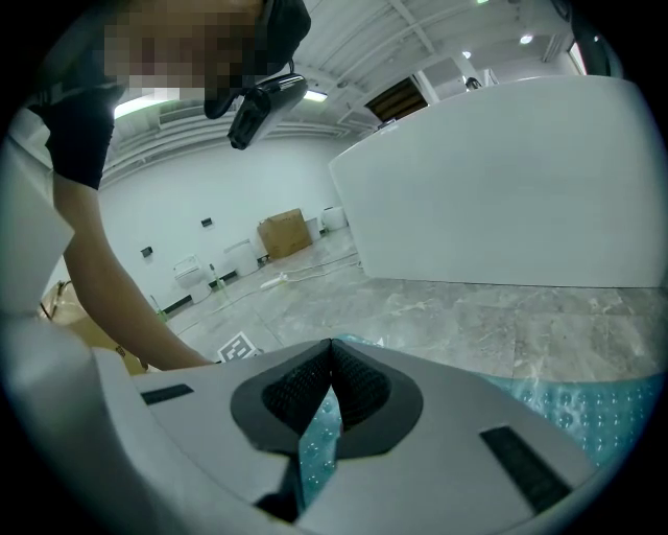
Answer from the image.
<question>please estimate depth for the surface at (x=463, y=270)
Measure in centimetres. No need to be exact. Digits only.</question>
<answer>44</answer>
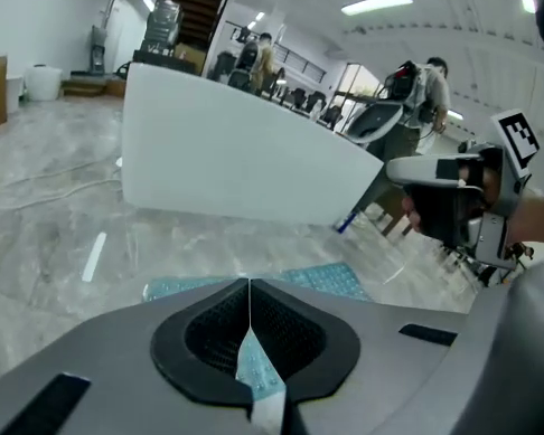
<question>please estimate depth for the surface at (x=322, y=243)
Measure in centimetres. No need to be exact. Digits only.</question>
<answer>105</answer>
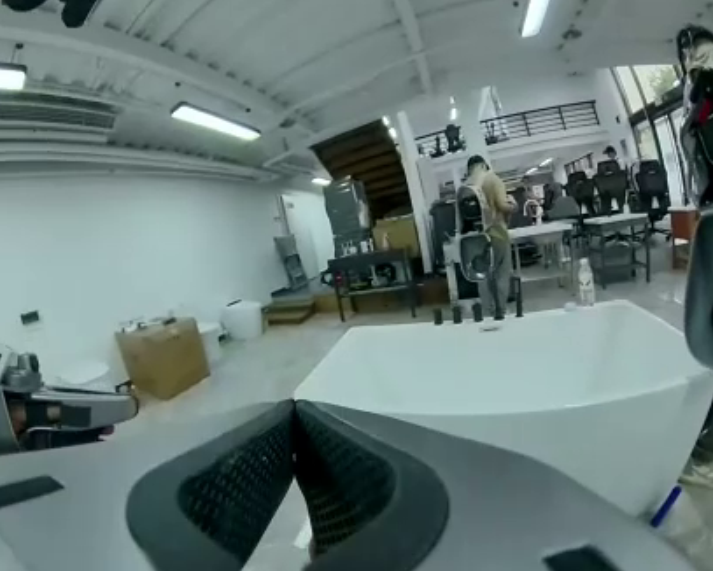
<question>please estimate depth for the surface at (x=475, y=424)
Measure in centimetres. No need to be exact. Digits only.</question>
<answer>70</answer>
